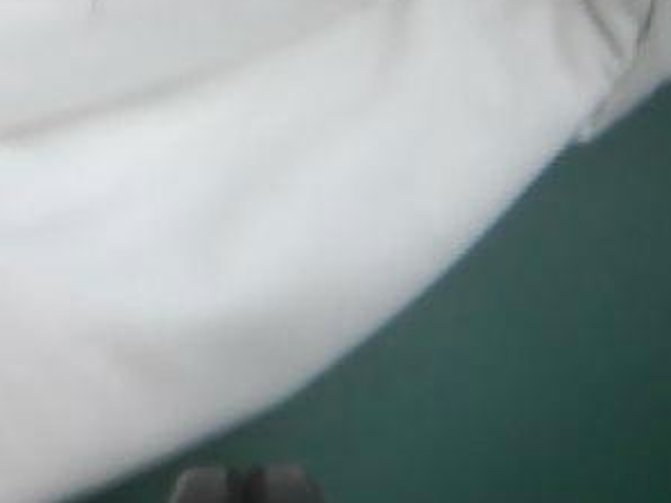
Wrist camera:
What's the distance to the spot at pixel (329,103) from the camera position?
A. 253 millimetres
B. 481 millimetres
A
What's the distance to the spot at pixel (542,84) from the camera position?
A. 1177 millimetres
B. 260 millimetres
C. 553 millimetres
B
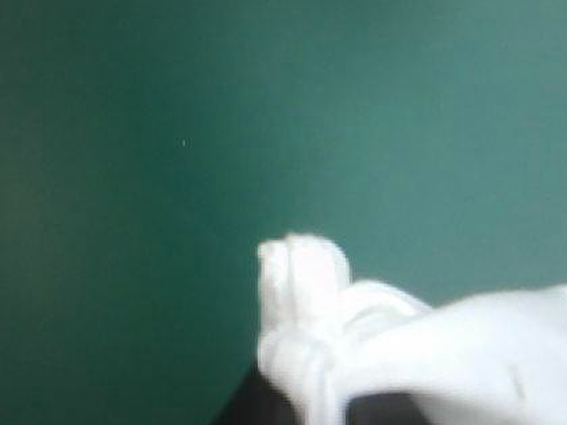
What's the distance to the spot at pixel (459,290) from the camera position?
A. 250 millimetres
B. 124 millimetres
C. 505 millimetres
A
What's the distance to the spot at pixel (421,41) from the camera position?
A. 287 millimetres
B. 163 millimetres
A
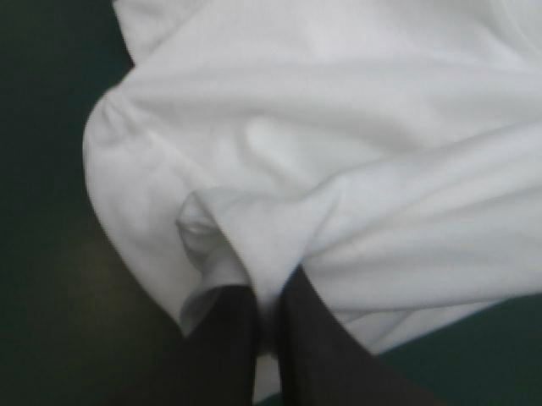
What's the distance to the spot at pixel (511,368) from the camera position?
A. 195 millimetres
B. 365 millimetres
A
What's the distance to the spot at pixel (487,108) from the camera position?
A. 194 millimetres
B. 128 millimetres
A
